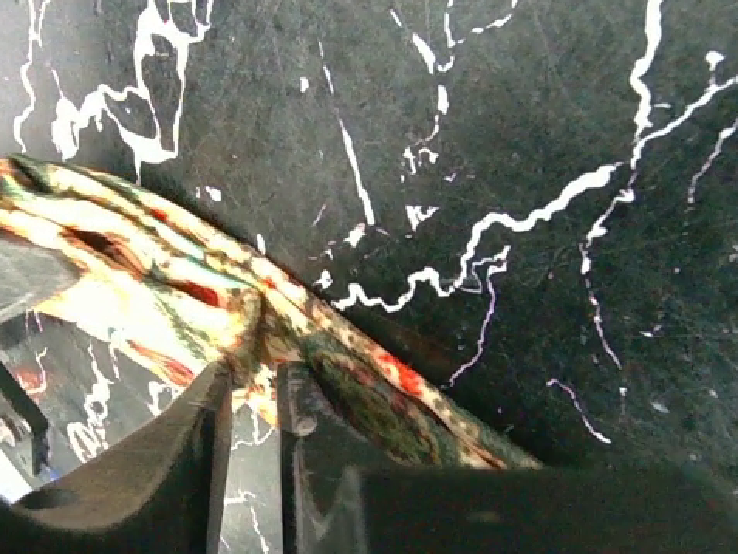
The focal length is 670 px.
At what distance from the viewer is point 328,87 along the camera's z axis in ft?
0.367

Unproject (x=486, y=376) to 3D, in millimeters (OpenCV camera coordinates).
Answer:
(20, 18, 120)

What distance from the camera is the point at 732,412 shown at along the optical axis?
96mm

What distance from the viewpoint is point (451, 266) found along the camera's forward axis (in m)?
0.114

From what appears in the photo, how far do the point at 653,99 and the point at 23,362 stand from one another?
28.6 cm

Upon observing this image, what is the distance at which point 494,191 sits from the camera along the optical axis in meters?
0.102

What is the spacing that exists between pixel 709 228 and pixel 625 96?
19 mm

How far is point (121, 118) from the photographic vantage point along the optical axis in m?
0.152

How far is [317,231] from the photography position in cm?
12.9

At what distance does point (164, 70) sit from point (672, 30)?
95 mm

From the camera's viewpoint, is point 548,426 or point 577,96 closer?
point 577,96

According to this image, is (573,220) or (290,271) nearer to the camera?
(573,220)

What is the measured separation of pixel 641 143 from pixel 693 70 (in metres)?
0.010

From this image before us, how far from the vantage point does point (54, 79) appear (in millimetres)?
162

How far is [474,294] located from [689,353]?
0.106ft

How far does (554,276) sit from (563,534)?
7.3 cm

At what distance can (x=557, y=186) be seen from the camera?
9.6cm

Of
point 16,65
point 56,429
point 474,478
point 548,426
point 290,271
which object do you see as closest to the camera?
point 474,478

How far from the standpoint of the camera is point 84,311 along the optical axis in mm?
161

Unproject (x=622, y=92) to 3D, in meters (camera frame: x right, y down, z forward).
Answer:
(0.030, -0.022, 0.086)

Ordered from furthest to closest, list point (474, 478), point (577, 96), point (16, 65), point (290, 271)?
point (16, 65) → point (290, 271) → point (577, 96) → point (474, 478)

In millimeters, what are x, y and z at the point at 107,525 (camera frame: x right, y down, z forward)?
(-24, 23, 59)
